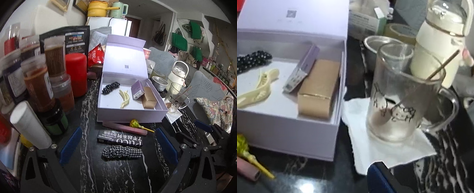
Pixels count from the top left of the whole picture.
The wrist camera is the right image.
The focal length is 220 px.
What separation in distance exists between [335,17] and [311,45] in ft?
0.24

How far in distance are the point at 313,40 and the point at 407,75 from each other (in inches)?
8.99

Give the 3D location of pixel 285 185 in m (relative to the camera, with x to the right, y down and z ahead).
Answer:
(-0.071, 0.096, 0.214)

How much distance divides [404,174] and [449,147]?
0.322 feet

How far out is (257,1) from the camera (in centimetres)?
39.4

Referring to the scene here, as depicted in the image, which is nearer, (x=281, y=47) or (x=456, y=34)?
(x=456, y=34)

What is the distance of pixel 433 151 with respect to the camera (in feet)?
0.96

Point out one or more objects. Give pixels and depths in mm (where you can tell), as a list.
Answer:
- small purple carton (302, 71): 303 mm
- white bottle (440, 35): 348 mm
- glass mug (401, 100)
- open lilac box (254, 132): 226 mm
- gold carton (319, 92): 281 mm
- yellow lollipop (239, 144): 215 mm

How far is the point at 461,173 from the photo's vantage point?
0.27m

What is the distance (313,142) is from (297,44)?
22.7 centimetres

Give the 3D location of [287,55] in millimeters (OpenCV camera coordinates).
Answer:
(-130, -81, 405)

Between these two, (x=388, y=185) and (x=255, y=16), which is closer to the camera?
(x=388, y=185)

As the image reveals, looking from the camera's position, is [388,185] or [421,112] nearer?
[388,185]

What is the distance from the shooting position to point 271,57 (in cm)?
38.7

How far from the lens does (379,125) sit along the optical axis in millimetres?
275

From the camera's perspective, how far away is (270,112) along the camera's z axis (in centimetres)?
28.9

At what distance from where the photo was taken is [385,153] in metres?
0.27

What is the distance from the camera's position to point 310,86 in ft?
0.94
